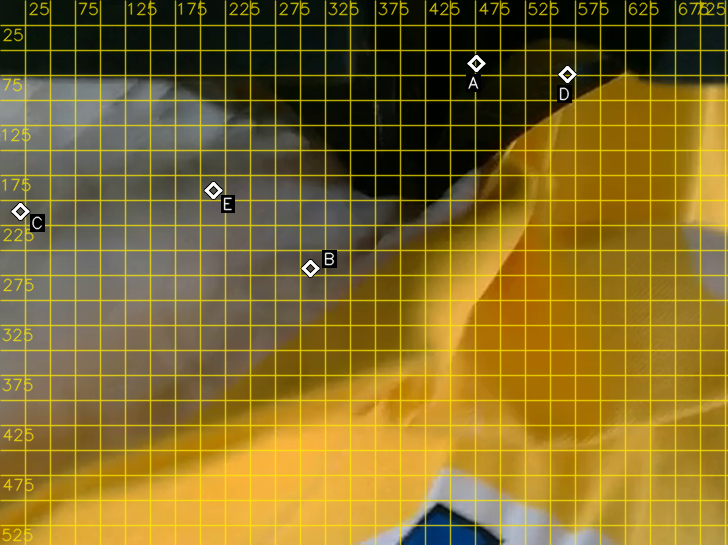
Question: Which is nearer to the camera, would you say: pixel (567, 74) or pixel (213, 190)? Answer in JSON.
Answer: {"value": "pixel (567, 74)"}

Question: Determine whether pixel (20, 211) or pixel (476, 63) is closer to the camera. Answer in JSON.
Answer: {"value": "pixel (476, 63)"}

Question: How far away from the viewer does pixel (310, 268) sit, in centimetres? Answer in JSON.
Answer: {"value_cm": 13.9}

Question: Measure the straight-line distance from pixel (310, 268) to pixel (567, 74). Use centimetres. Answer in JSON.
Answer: {"value_cm": 7.4}

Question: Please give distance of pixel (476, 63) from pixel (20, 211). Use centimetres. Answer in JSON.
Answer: {"value_cm": 10.6}

